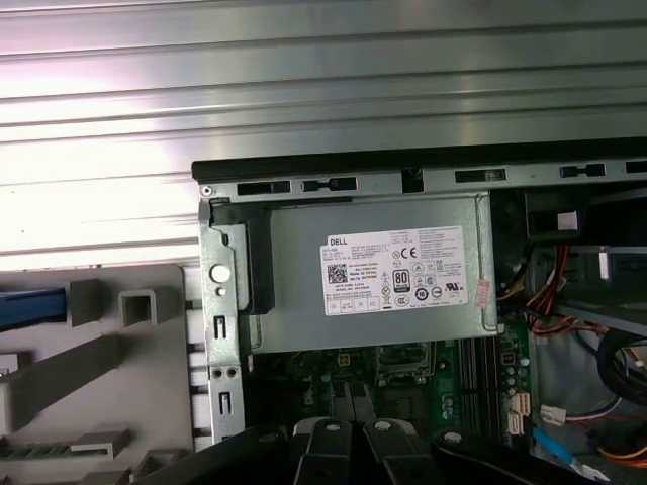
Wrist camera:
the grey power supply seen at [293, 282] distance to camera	21.3 centimeters
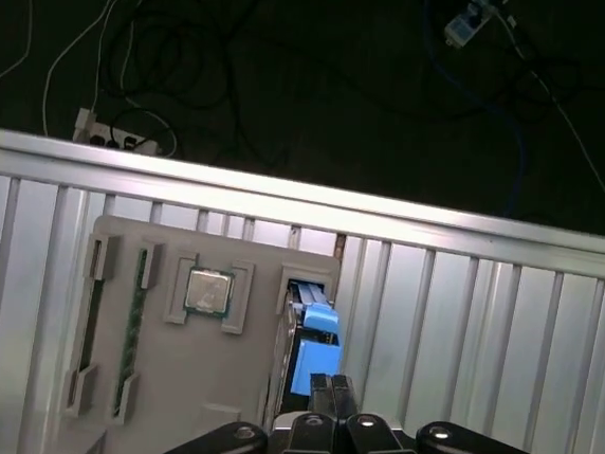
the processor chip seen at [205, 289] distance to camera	33.6 centimeters
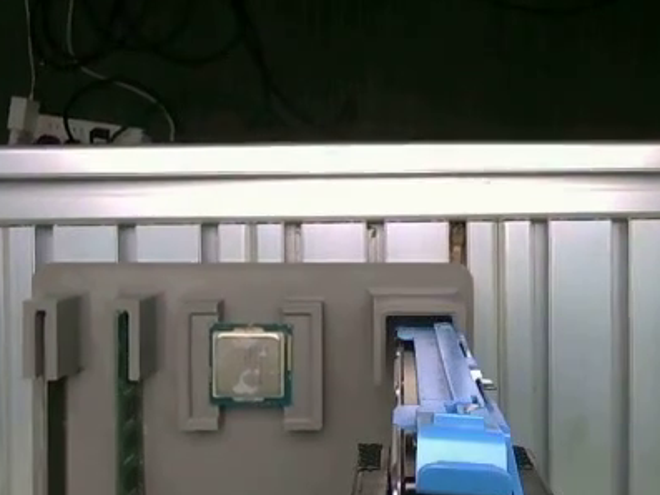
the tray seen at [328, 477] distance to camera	31.7 centimeters
